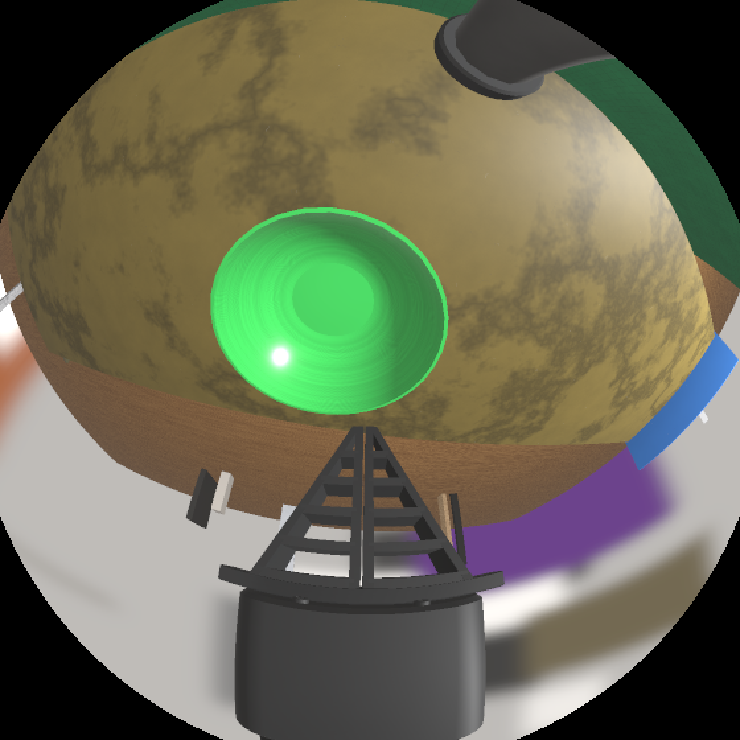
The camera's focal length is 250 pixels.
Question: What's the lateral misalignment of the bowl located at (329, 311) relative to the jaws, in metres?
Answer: left 0.038 metres

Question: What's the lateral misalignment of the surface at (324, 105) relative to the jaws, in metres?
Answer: left 0.033 metres

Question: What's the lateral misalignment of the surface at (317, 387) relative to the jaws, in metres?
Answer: left 0.053 metres

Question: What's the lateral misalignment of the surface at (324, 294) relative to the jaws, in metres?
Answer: left 0.041 metres

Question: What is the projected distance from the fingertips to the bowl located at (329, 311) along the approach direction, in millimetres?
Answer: ~149 millimetres

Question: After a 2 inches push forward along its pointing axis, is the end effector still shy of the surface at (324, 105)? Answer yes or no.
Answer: yes

